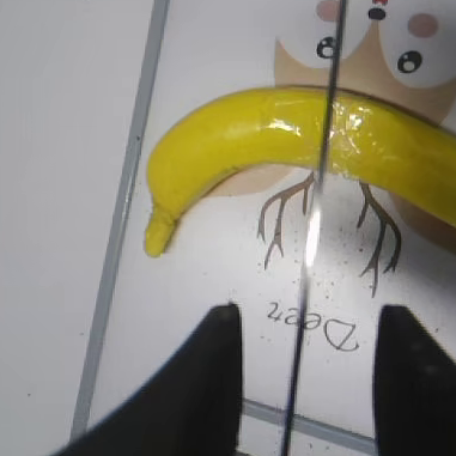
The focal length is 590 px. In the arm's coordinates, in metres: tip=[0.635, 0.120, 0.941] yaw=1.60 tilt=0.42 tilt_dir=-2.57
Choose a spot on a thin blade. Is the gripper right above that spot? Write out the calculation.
Thin blade: at (314, 218)
Where the gripper would land: (375, 258)
Offset right in the image ≈ -0.028 m
Offset up in the image ≈ 0.018 m
Image right, in the arm's axes = (cos(yaw), sin(yaw)) = (cos(1.60), sin(1.60)) = (-0.029, 1.000)
Image up, in the arm's axes = (-sin(yaw), cos(yaw)) = (-1.000, -0.029)
Move = offset right · image right + offset up · image up = -0.028 · (-0.029, 1.000) + 0.018 · (-1.000, -0.029) = (-0.017, -0.029) m
Target = tip + move = (0.635, 0.120) + (-0.017, -0.029) = (0.618, 0.091) m
Length of the move = √((-0.017)² + (-0.029)²) = 0.034 m
Lined up (within 0.02 m)? 0.034 ≥ 0.02, so no
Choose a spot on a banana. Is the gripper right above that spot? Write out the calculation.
Banana: at (383, 146)
Where the gripper would land: (375, 258)
Offset right in the image ≈ 0.005 m
Offset up in the image ≈ 0.050 m
Image right, in the arm's axes = (cos(yaw), sin(yaw)) = (cos(1.60), sin(1.60)) = (-0.029, 1.000)
Image up, in the arm's axes = (-sin(yaw), cos(yaw)) = (-1.000, -0.029)
Move = offset right · image right + offset up · image up = 0.005 · (-0.029, 1.000) + 0.050 · (-1.000, -0.029) = (-0.050, 0.004) m
Target = tip + move = (0.635, 0.120) + (-0.050, 0.004) = (0.585, 0.124) m
Length of the move = √((-0.050)² + 0.004²) = 0.050 m
Lined up (within 0.02 m)? 0.050 ≥ 0.02, so no
